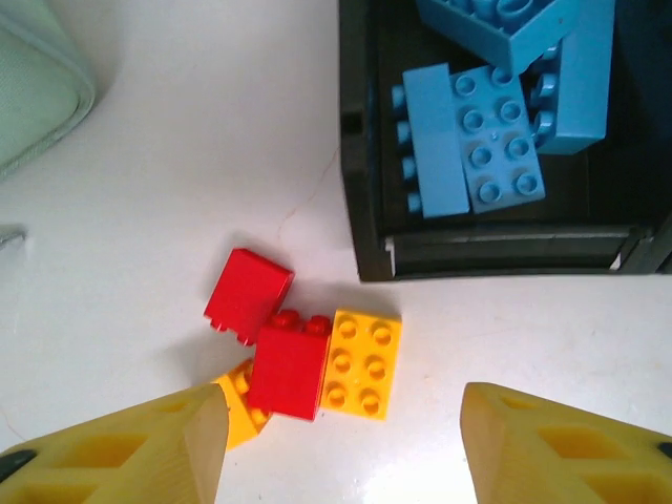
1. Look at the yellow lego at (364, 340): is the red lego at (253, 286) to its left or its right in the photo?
Left.
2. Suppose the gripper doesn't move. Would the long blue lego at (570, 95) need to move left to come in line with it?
Yes.
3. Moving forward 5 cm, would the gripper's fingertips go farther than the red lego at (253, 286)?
No.
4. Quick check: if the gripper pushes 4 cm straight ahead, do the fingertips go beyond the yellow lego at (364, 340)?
No.
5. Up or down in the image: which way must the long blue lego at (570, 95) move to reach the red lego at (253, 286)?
Down.
